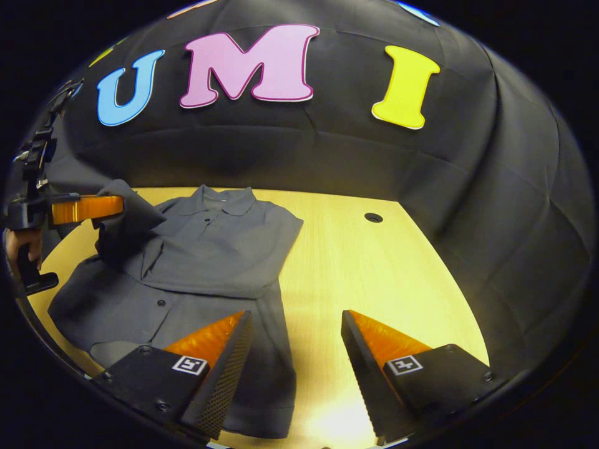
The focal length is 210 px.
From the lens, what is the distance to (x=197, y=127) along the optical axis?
45.7cm

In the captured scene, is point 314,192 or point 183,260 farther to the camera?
point 314,192

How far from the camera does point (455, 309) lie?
26.0 cm

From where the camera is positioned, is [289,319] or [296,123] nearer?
[289,319]

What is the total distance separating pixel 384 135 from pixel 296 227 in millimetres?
383

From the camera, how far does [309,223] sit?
48.7 centimetres

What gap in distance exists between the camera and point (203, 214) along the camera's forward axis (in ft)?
1.61

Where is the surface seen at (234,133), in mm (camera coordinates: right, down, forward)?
(-179, -287, 484)

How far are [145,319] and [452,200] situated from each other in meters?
0.88

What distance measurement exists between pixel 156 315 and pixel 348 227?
0.46m

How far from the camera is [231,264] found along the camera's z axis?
0.31 m

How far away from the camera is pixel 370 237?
454mm

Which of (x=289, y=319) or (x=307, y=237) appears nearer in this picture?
(x=289, y=319)

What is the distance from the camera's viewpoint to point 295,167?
57.7 cm

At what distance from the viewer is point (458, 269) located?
0.51 m

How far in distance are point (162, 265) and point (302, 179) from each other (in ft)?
1.56

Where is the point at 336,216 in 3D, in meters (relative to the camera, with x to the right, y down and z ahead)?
(0.098, -0.024, 0.530)
